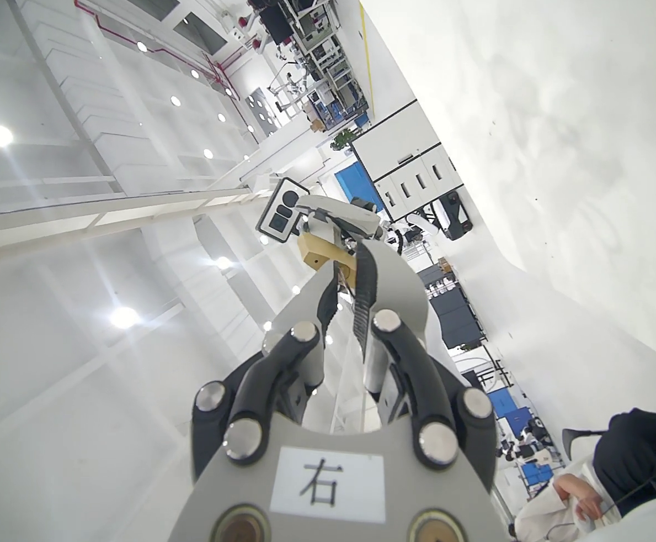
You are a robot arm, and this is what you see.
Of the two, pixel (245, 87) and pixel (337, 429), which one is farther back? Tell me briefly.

The farther one is pixel (245, 87).

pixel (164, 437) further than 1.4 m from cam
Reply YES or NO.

YES

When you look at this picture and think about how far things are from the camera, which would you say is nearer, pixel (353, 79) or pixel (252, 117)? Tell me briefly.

pixel (353, 79)

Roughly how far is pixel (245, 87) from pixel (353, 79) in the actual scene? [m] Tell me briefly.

Looks like 2.46 m.

